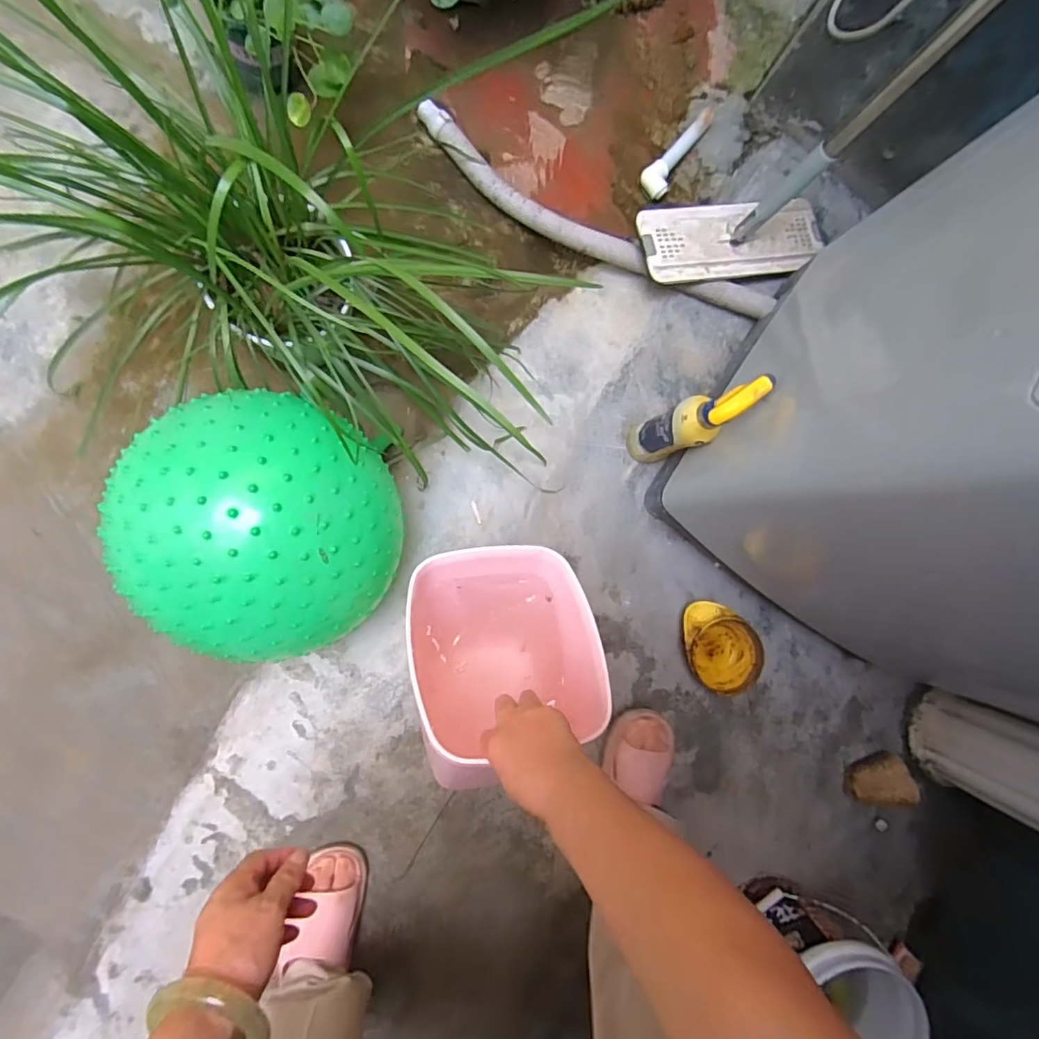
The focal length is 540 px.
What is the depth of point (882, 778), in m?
0.860
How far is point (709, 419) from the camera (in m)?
0.720
